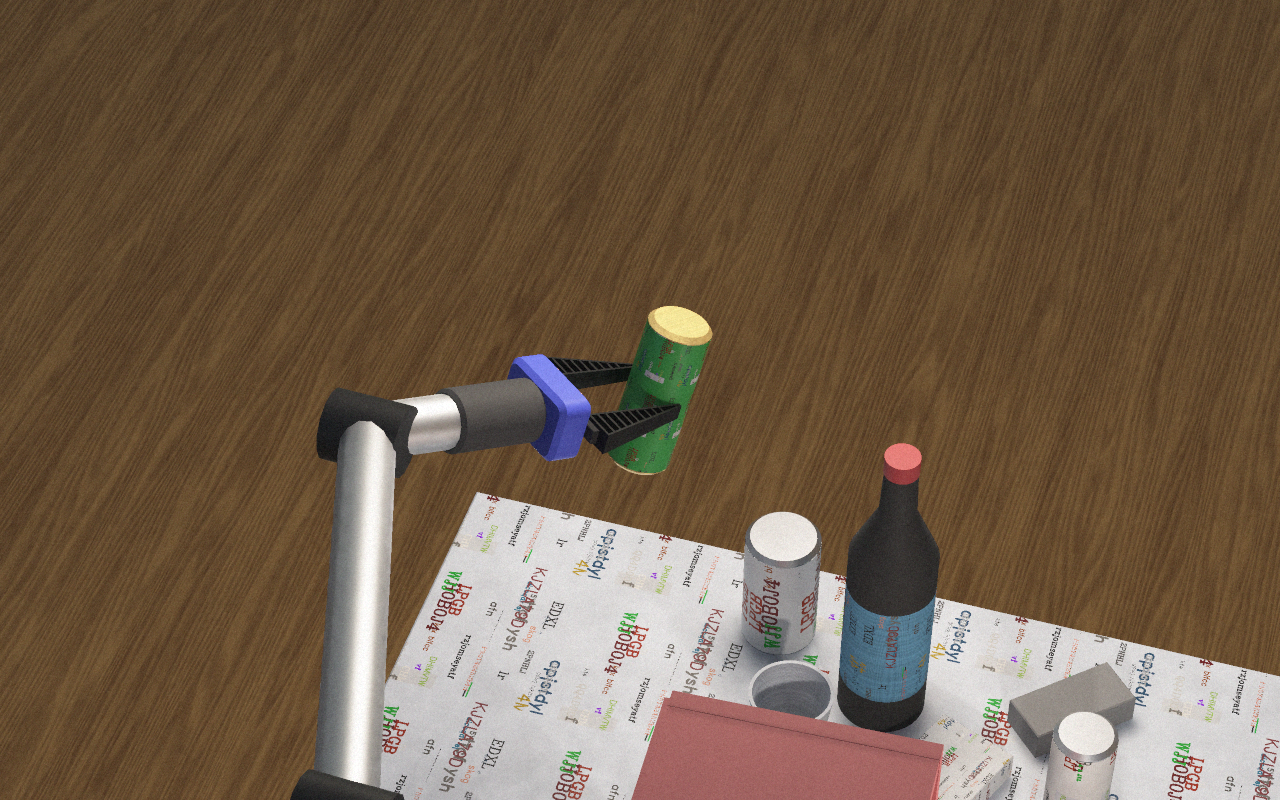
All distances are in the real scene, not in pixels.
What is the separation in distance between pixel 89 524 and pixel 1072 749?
1959 millimetres

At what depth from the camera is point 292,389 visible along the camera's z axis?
444.2 cm

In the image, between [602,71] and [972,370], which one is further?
[602,71]

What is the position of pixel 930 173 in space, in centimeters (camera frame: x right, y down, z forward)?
(42.6, -33.2, 477.4)

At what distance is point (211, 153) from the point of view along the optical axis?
4793 mm

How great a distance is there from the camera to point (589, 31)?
500.6cm

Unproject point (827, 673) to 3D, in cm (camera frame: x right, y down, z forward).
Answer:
(16.4, 24.0, 285.3)

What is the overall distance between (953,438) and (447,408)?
2003 mm

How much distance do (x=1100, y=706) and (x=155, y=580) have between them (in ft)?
5.68

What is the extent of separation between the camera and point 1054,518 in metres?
4.28

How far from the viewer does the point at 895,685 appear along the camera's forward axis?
276.3 centimetres

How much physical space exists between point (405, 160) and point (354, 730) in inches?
108.68

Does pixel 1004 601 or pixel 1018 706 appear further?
pixel 1004 601

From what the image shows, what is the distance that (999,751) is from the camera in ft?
9.04

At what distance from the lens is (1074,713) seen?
2.65 m

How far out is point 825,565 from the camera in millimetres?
4218

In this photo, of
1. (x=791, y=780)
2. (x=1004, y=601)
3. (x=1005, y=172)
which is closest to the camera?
(x=791, y=780)
